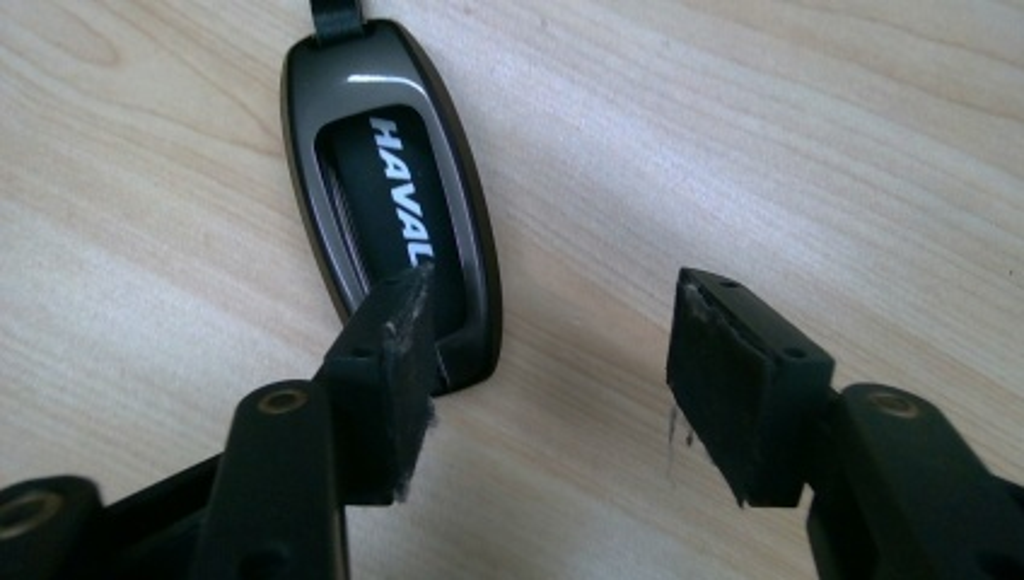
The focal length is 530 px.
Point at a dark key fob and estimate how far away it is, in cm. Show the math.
Pixel: (390, 194)
Edges: (311, 235), (480, 185)
Size in pixels = √((480 - 311)² + (235 - 185)²) = 176 px
True size ≈ 4.0 cm
Depth = focal length × true size / size in pixels = 530 × 4.0 / 176 = 12.0 cm
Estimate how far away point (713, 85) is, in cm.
13.9
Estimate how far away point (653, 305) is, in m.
0.136
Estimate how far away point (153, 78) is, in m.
0.132
